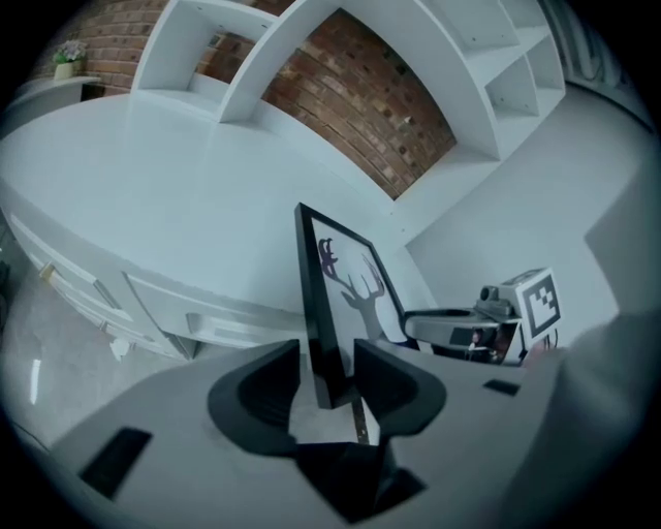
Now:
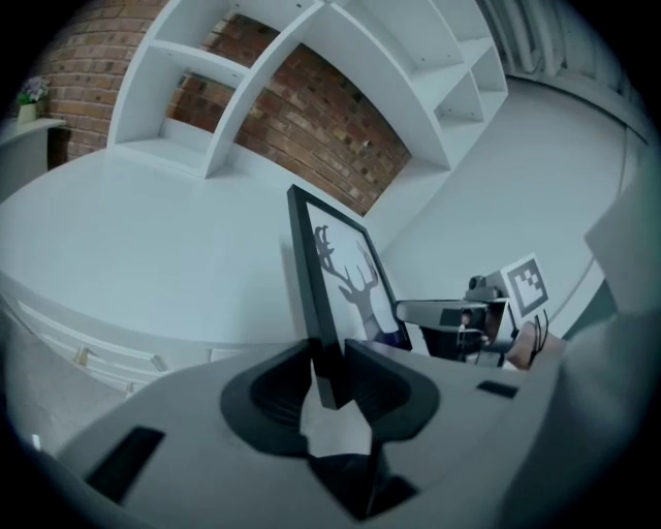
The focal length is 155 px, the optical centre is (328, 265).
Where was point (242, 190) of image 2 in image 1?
[258, 140]
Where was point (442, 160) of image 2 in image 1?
[492, 149]
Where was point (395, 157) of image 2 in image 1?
[438, 141]
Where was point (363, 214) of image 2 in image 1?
[394, 198]
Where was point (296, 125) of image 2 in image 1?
[332, 90]
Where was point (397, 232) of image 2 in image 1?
[430, 222]
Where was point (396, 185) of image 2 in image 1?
[436, 170]
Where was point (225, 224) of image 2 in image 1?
[220, 156]
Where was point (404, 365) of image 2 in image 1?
on the gripper
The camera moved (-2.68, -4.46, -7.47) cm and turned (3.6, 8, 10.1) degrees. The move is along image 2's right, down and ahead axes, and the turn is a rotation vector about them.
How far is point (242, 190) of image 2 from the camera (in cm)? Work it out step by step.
Match in image 1: (258, 140)
Lens distortion: too large to triangulate
Estimated depth ≈ 35.0 cm
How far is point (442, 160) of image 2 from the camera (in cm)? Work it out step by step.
Match in image 1: (492, 149)
Lens distortion: too large to triangulate
Estimated depth ≈ 49.0 cm
